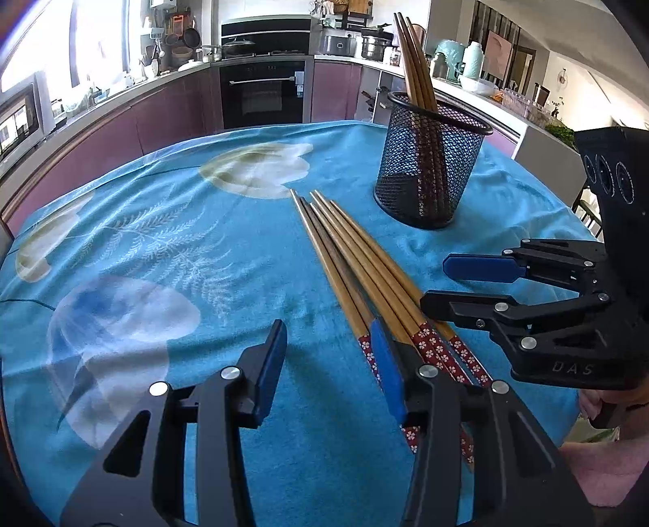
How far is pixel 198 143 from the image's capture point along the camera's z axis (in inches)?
10.58

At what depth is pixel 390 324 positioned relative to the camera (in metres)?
0.14

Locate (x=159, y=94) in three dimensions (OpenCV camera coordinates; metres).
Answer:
(-0.841, -0.837, 0.823)

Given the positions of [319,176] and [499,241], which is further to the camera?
[319,176]

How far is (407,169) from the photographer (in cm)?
17.7

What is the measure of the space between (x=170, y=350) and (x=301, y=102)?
2.38 meters

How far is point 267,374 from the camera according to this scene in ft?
0.27

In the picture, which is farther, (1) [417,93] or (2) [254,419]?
(1) [417,93]

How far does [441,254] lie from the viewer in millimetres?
181

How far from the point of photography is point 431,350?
0.12 meters

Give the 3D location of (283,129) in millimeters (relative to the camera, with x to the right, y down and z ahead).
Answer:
(-62, -185, 312)

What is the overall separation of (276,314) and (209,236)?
8.7cm

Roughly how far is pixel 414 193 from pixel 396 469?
0.19 meters

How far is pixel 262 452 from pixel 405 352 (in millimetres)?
80

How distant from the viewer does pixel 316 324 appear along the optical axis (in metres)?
0.14

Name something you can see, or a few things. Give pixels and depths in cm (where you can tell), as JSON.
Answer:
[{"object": "blue cloth", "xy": [162, 243], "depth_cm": 16.4}, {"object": "oven", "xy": [263, 93], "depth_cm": 182.1}, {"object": "black mesh holder", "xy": [430, 161]}]

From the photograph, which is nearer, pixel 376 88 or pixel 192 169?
pixel 192 169

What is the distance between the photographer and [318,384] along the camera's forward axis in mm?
115
